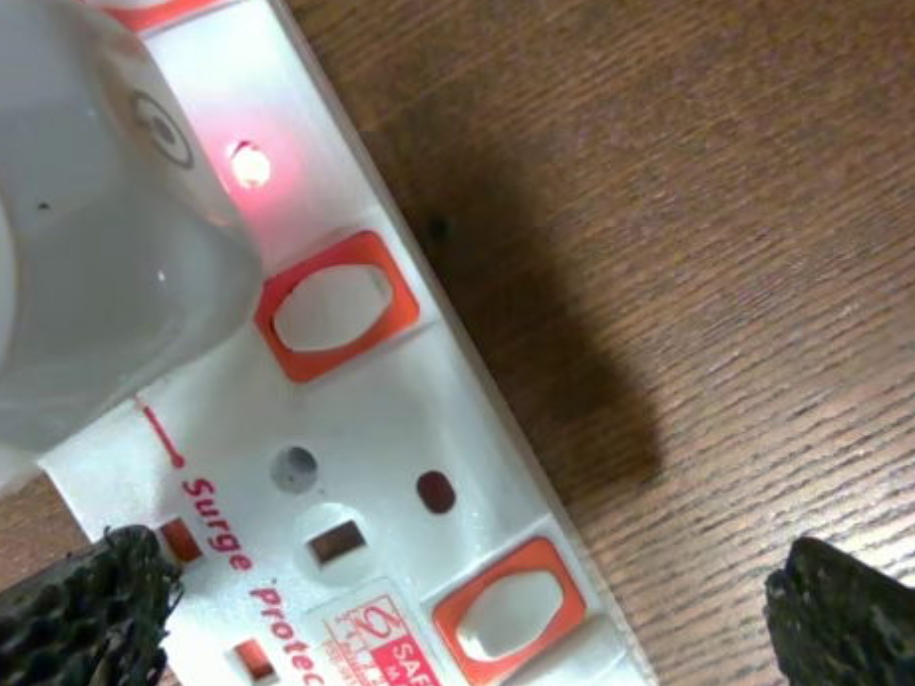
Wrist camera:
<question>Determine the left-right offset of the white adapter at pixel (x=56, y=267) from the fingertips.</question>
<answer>Just about 1.8 in left.</answer>
